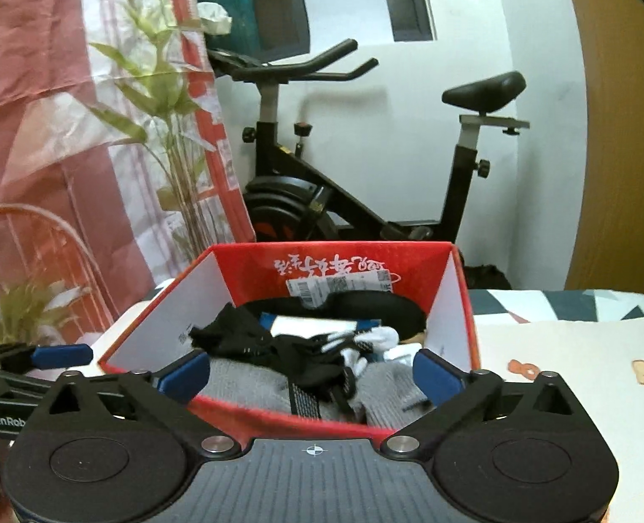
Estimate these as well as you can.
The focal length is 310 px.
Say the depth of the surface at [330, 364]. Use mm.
about 247 mm

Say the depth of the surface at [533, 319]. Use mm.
about 370 mm

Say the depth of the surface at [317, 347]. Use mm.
about 275 mm

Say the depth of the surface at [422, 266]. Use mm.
about 341 mm

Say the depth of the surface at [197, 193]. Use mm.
about 722 mm

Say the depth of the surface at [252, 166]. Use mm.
about 1017 mm

